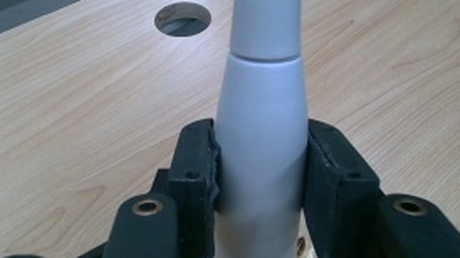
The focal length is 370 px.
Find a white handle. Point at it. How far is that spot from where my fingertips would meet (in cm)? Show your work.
Where the fingertips would meet: pixel (251, 153), depth ≈ 11.4 cm
White handle: pixel (262, 146), depth ≈ 8.9 cm
Ahead = object depth − fingertip depth = 8.9 − 11.4 = -2.5 cm
Right of the fingertips ≈ 0.1 cm
Down from the fingertips ≈ -0.3 cm
Total distance = √(ahead² + right² + down²) = √((-2.5)² + 0.1² + (-0.3)²) = 2.5 cm
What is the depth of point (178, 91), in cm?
26.6
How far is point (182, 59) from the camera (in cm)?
28.6
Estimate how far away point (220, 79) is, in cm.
27.3
